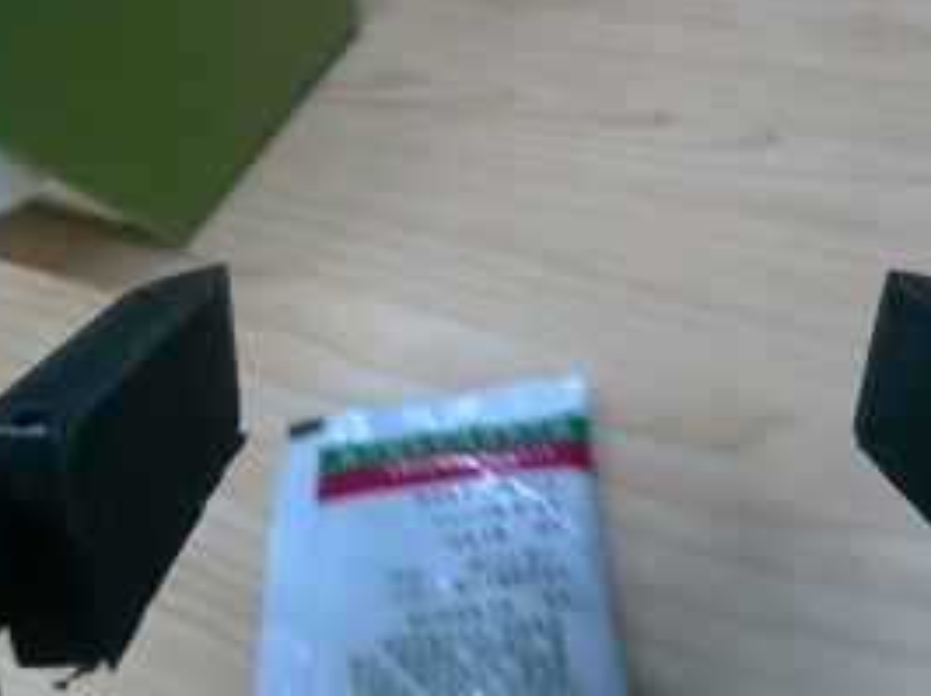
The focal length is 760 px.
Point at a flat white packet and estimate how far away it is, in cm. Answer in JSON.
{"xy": [449, 554], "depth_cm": 14.6}
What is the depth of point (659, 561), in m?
0.150
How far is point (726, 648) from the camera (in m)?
0.138
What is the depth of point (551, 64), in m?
0.263
